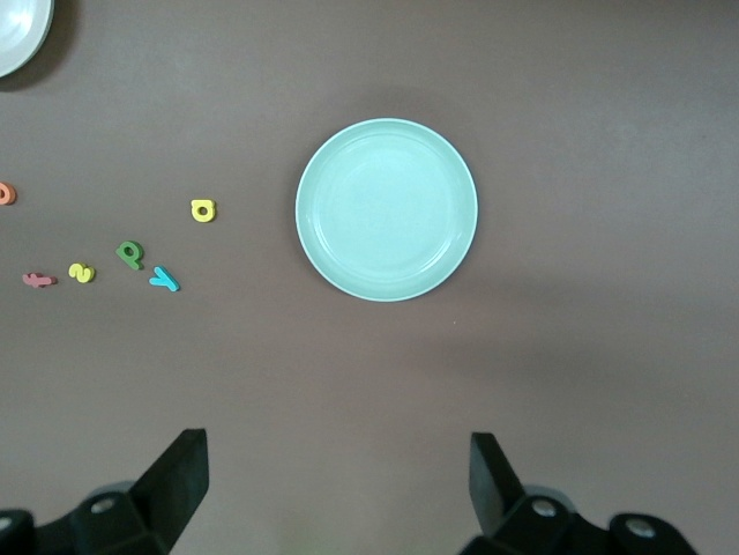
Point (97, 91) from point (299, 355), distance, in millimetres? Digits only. 372
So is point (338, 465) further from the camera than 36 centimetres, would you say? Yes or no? yes
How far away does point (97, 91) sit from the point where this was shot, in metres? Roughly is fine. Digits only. 0.48
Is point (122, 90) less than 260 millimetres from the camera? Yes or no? no
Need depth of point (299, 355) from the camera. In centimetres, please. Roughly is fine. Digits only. 56
